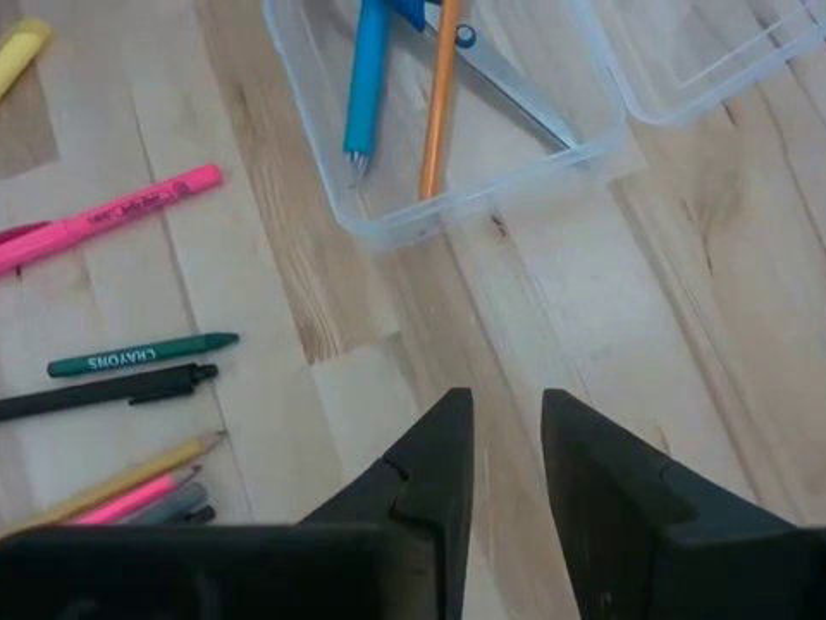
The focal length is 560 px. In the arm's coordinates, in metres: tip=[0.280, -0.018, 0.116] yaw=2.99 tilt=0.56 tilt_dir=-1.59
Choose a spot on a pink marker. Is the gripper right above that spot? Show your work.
Pink marker: at (64, 233)
Spot straight below the gripper: (506, 418)
Error right in the image ≈ -0.207 m
Error up in the image ≈ 0.086 m
Image right, in the arm's axes = (cos(yaw), sin(yaw)) = (cos(2.99), sin(2.99)) = (-0.989, 0.151)
Image up, in the arm's axes = (-sin(yaw), cos(yaw)) = (-0.151, -0.989)
Move = error right × image right + error up × image up = -0.207 × (-0.989, 0.151) + 0.086 × (-0.151, -0.989) = (0.192, -0.116) m
New position = tip + move = (0.280, -0.018) + (0.192, -0.116) = (0.472, -0.134) m
Distance to move = √(0.192² + (-0.116)²) = 0.224 m
Lined up (within 0.02 m)? 0.224 ≥ 0.02, so no
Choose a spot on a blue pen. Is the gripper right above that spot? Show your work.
Blue pen: at (370, 52)
Spot straight below the gripper: (506, 418)
Error right in the image ≈ -0.061 m
Error up in the image ≈ 0.169 m
Image right, in the arm's axes = (cos(yaw), sin(yaw)) = (cos(2.99), sin(2.99)) = (-0.989, 0.151)
Image up, in the arm's axes = (-sin(yaw), cos(yaw)) = (-0.151, -0.989)
Move = error right × image right + error up × image up = -0.061 × (-0.989, 0.151) + 0.169 × (-0.151, -0.989) = (0.035, -0.176) m
New position = tip + move = (0.280, -0.018) + (0.035, -0.176) = (0.315, -0.194) m
Distance to move = √(0.035² + (-0.176)²) = 0.179 m
Lined up (within 0.02 m)? 0.179 ≥ 0.02, so no
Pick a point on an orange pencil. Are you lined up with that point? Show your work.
Orange pencil: at (439, 100)
Spot straight below the gripper: (506, 418)
Error right in the image ≈ -0.029 m
Error up in the image ≈ 0.145 m
Image right, in the arm's axes = (cos(yaw), sin(yaw)) = (cos(2.99), sin(2.99)) = (-0.989, 0.151)
Image up, in the arm's axes = (-sin(yaw), cos(yaw)) = (-0.151, -0.989)
Move = error right × image right + error up × image up = -0.029 × (-0.989, 0.151) + 0.145 × (-0.151, -0.989) = (0.007, -0.148) m
New position = tip + move = (0.280, -0.018) + (0.007, -0.148) = (0.287, -0.166) m
Distance to move = √(0.007² + (-0.148)²) = 0.148 m
Lined up (within 0.02 m)? 0.148 ≥ 0.02, so no
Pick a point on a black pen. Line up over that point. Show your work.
Black pen: at (164, 384)
Spot straight below the gripper: (506, 418)
Error right in the image ≈ -0.151 m
Error up in the image ≈ 0.014 m
Image right, in the arm's axes = (cos(yaw), sin(yaw)) = (cos(2.99), sin(2.99)) = (-0.989, 0.151)
Image up, in the arm's axes = (-sin(yaw), cos(yaw)) = (-0.151, -0.989)
Move = error right × image right + error up × image up = -0.151 × (-0.989, 0.151) + 0.014 × (-0.151, -0.989) = (0.147, -0.037) m
New position = tip + move = (0.280, -0.018) + (0.147, -0.037) = (0.427, -0.055) m
Distance to move = √(0.147² + (-0.037)²) = 0.152 m
Lined up already (within 0.02 m)? 0.152 ≥ 0.02, so no
